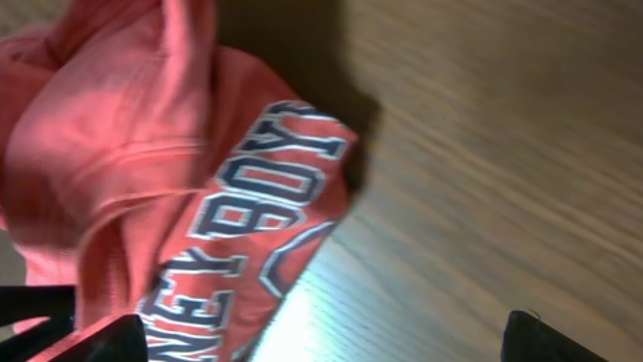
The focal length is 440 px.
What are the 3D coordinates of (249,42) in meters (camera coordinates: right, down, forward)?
(-0.041, -0.079, 0.248)

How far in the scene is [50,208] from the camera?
19.3cm

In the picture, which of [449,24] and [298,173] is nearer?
[298,173]

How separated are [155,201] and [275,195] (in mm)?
51

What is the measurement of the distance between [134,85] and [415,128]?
0.135 metres

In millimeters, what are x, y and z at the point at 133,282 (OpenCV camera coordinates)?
(-82, 44, 189)

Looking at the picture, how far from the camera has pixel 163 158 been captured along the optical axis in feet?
0.590

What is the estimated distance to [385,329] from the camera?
9.32 inches

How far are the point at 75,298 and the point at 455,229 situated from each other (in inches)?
7.02

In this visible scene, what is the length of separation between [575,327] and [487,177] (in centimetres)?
8.5

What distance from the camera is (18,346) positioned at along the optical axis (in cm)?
17.2

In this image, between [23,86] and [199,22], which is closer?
[199,22]

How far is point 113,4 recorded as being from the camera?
20.2 cm

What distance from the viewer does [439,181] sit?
22.5 cm

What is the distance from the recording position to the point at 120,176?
0.591 ft

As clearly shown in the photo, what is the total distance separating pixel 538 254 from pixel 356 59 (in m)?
0.136

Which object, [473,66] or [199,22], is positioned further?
[473,66]

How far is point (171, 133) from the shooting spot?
180 millimetres

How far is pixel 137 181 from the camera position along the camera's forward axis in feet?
0.589

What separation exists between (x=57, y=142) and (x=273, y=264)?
4.32 inches

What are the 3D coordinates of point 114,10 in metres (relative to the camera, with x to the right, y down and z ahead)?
(-0.096, -0.079, 0.202)
